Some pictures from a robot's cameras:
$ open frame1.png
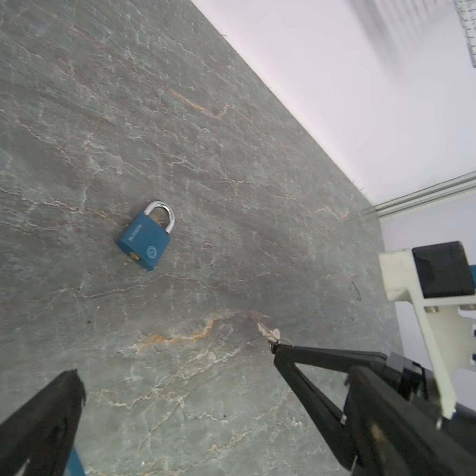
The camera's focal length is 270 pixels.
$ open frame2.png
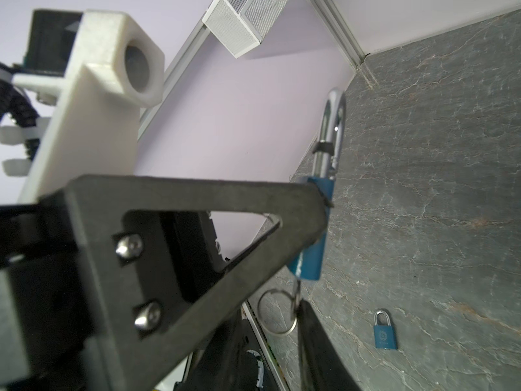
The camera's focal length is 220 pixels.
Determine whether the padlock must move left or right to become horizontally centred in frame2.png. Left.
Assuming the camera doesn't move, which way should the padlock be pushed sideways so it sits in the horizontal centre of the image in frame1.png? Right.
